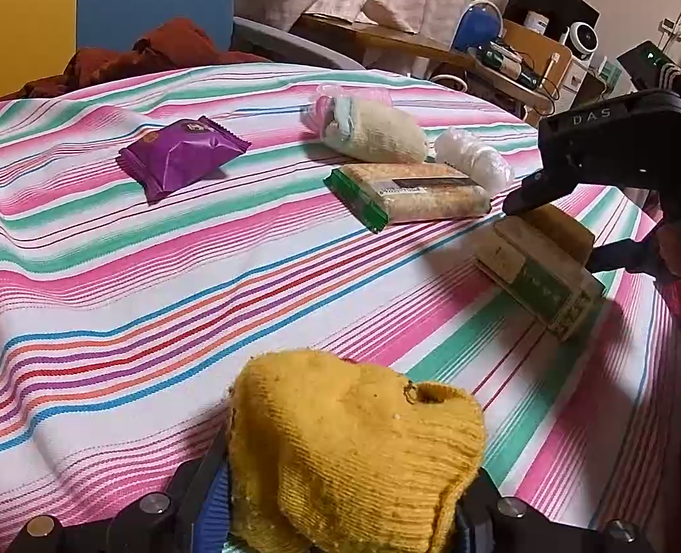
From the viewpoint of this photo, point <130, 110> is 285mm away.
distance from point <130, 110> to point <366, 78> is roughly 300mm
Looking at point <637, 328> and point <179, 513>, the camera sits closer to point <179, 513>.
